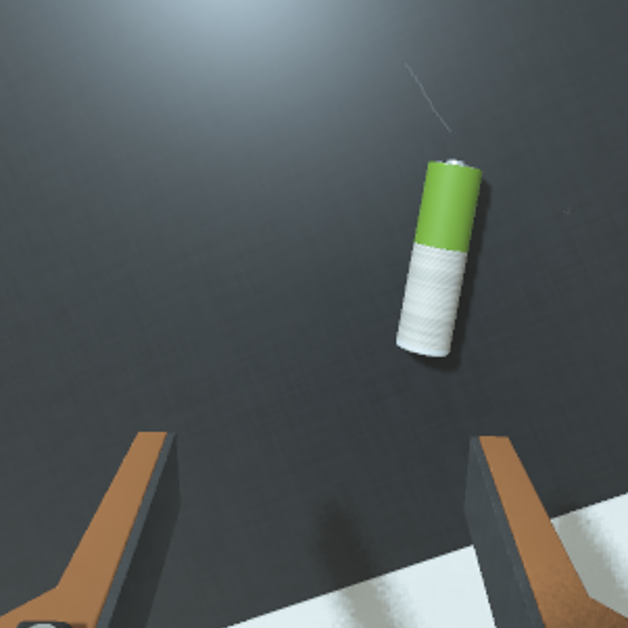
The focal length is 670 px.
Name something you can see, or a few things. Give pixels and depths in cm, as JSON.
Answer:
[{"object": "battery", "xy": [439, 257], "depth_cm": 17.3}]

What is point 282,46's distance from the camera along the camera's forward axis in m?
0.183

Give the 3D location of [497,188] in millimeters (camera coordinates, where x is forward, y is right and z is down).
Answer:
(181, 50, -35)

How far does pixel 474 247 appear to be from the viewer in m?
0.185

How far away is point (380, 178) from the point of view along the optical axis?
0.608 feet

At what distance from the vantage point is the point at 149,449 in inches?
4.86

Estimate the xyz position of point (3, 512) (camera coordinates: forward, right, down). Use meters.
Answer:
(0.221, -0.096, 0.060)

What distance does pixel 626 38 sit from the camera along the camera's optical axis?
0.169 m

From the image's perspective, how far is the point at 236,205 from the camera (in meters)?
0.193

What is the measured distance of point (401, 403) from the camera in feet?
0.641

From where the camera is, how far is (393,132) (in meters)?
0.182
